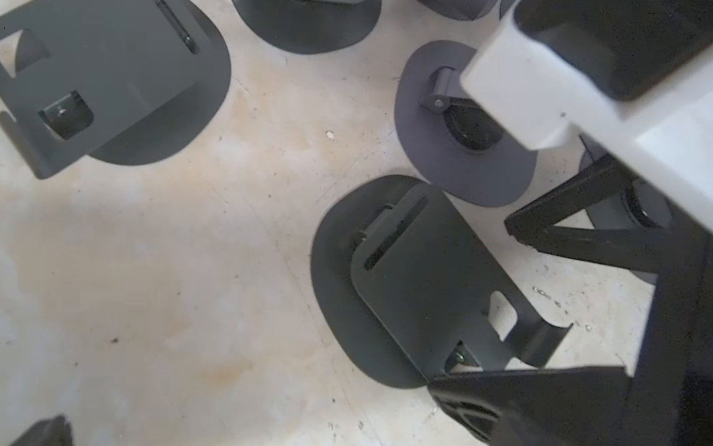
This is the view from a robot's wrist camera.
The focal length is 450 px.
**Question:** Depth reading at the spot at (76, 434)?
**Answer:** Looks like 14.1 cm.

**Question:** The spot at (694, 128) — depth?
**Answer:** Close to 9.7 cm.

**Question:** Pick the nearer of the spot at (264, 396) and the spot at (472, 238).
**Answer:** The spot at (264, 396) sits closer.

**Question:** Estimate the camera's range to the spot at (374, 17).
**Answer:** About 22.9 cm from the camera.

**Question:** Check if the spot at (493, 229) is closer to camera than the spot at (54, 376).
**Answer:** no

